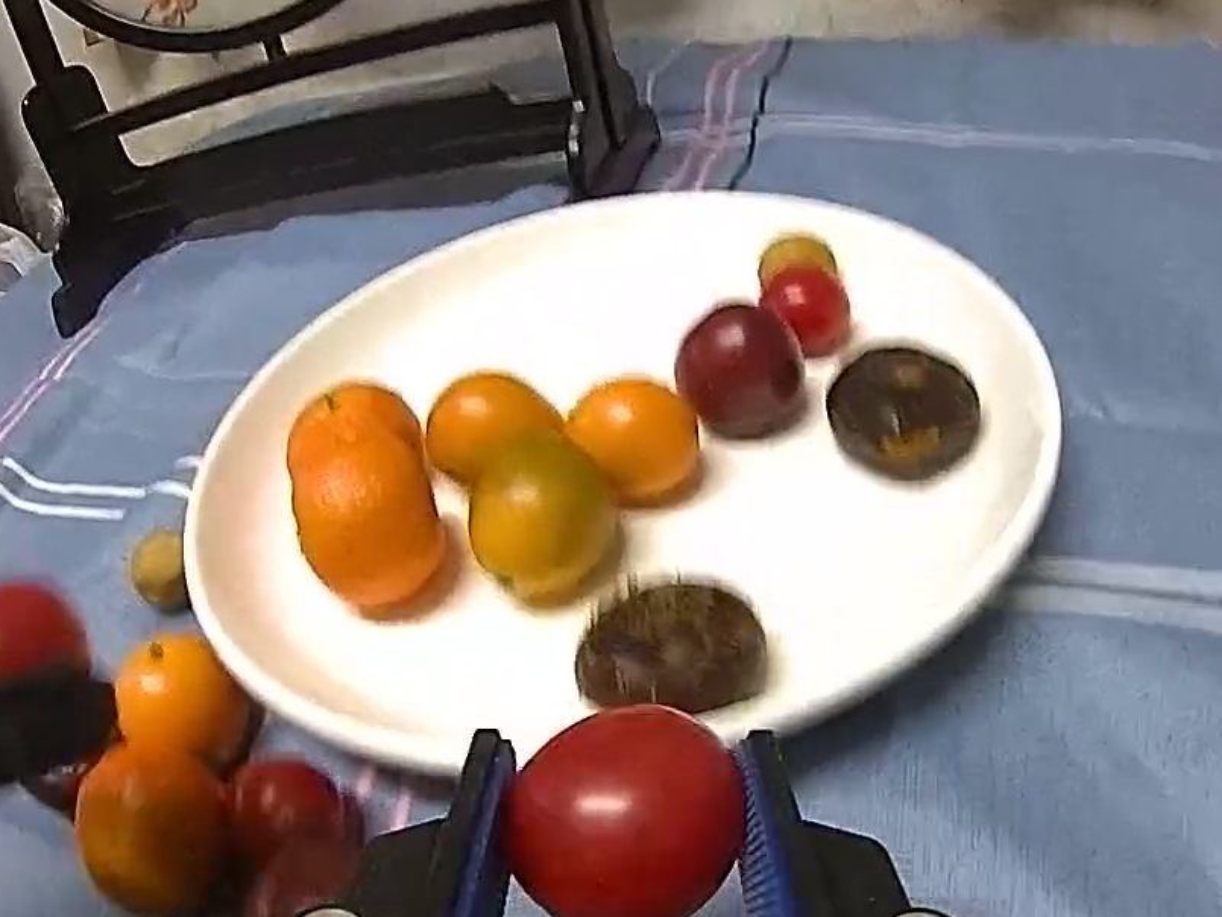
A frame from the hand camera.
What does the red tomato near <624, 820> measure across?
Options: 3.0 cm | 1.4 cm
3.0 cm
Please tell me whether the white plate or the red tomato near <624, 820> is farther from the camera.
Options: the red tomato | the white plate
the white plate
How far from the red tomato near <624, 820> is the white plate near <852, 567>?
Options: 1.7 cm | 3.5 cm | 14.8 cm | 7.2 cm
14.8 cm
